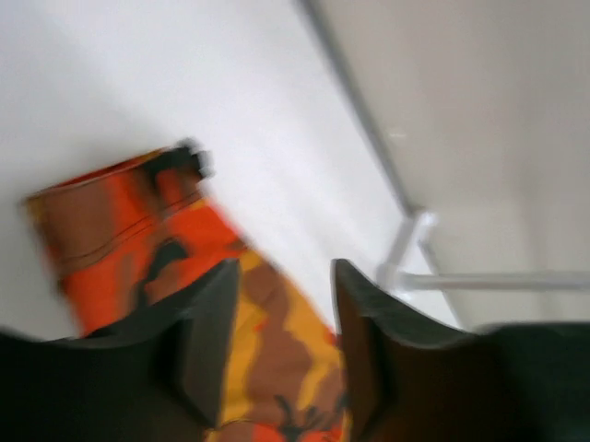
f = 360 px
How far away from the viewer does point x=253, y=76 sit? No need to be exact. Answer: 43cm
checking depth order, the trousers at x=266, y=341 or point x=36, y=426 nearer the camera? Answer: point x=36, y=426
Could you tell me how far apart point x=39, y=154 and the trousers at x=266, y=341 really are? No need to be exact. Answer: 23cm
